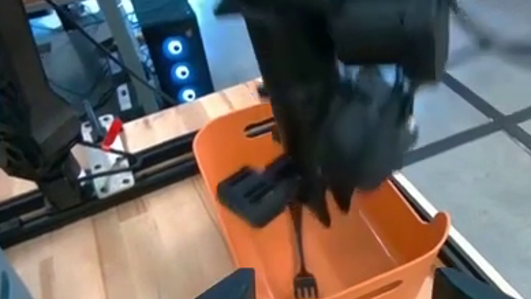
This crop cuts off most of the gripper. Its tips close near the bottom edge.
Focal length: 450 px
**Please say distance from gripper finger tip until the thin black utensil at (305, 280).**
The gap from the gripper tips to the thin black utensil at (305, 280) is around 37.4 centimetres.

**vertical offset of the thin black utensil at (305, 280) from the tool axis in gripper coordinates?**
The up/down offset of the thin black utensil at (305, 280) from the tool axis, in the tool frame, is 17.8 centimetres down.

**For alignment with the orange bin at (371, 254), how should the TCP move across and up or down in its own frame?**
The sideways and vertical offset from the gripper's axis to the orange bin at (371, 254) is 5.5 centimetres right and 16.2 centimetres down.

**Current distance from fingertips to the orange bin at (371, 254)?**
From the end effector fingertips to the orange bin at (371, 254) it is 39.8 centimetres.

